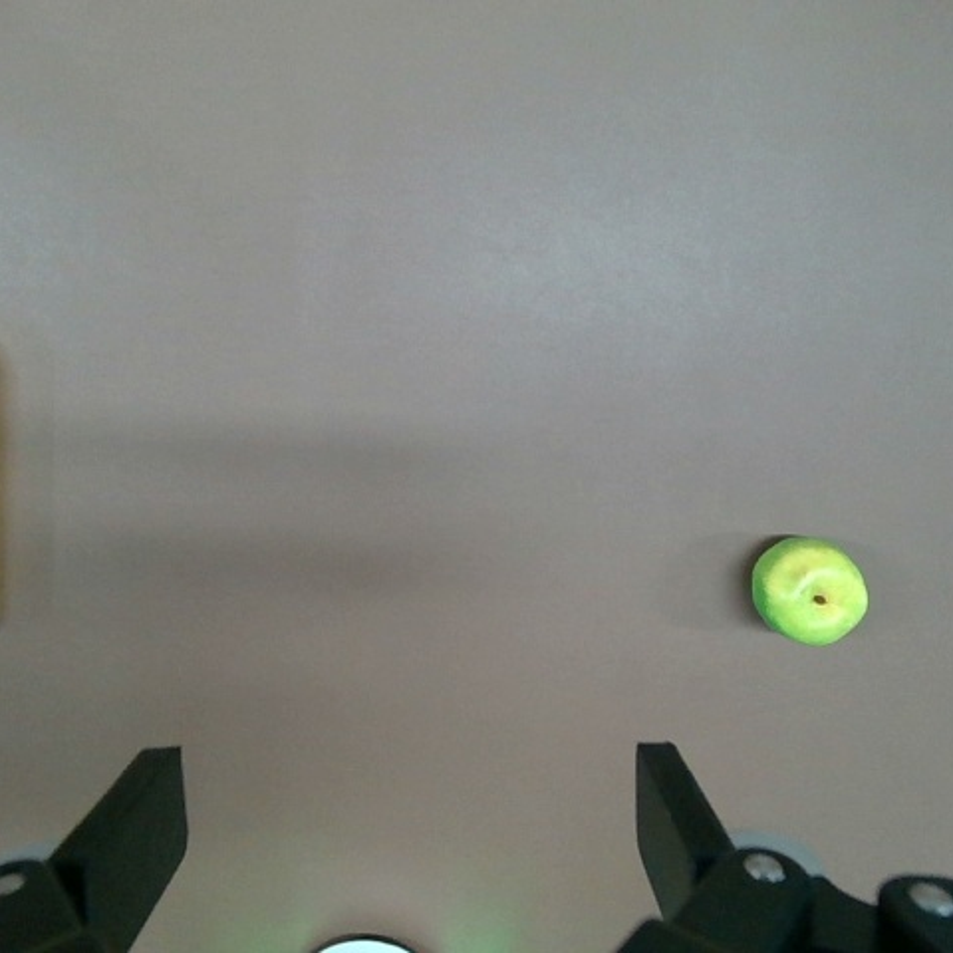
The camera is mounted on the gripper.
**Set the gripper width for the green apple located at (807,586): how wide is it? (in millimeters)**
About 80 mm.

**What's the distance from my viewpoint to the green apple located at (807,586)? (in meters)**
Depth: 0.566 m.

